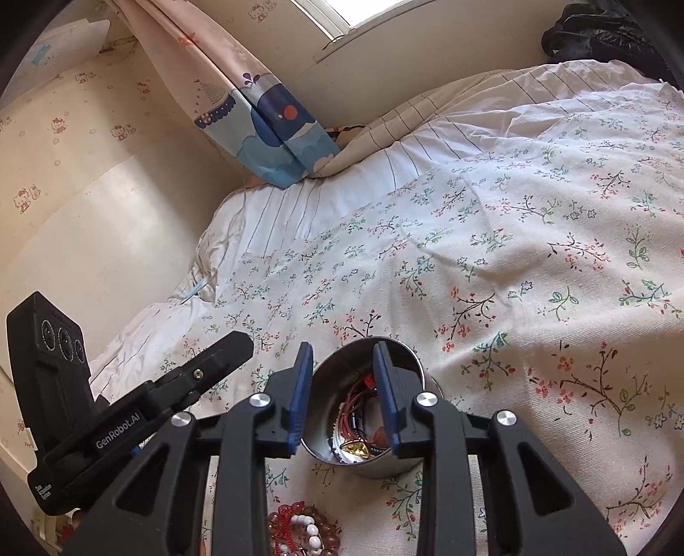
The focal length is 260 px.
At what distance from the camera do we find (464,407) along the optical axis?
15.1 centimetres

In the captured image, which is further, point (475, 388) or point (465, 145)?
point (465, 145)

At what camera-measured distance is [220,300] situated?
1.865 ft

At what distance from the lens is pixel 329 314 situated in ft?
1.013

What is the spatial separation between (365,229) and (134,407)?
1.327 ft

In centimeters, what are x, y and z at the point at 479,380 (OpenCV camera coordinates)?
(9.1, 6.2, 15.2)

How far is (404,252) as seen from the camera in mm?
284

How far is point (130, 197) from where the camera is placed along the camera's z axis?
69.8cm

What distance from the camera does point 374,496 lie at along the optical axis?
0.141 m

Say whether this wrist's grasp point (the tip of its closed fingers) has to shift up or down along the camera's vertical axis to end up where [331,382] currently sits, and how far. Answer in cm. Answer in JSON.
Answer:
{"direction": "down", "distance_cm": 4.1}

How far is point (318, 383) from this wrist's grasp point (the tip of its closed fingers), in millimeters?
84

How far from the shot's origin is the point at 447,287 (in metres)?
0.215

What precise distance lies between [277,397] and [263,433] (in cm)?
1.7

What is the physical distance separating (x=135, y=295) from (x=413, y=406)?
0.923m

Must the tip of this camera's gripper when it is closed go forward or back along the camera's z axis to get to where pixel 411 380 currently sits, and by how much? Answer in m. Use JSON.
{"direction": "back", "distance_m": 0.036}

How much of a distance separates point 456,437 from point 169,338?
0.573 meters

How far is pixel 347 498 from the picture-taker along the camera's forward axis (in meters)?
0.147

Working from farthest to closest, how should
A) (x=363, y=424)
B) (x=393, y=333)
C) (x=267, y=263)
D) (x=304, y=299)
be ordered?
(x=267, y=263)
(x=304, y=299)
(x=393, y=333)
(x=363, y=424)

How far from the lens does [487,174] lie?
0.969 ft

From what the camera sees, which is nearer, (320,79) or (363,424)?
(363,424)

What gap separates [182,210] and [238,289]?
23.11 inches

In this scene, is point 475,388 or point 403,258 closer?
point 475,388

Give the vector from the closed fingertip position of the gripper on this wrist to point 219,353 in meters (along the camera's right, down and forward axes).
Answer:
(-0.074, 0.002, 0.008)

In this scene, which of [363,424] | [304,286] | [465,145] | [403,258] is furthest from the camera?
[465,145]

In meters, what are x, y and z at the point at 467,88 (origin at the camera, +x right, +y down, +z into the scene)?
(0.352, -0.568, 0.530)

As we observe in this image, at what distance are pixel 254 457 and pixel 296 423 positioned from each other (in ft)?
0.066

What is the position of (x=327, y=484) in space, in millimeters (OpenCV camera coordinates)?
(-13, 154, 164)
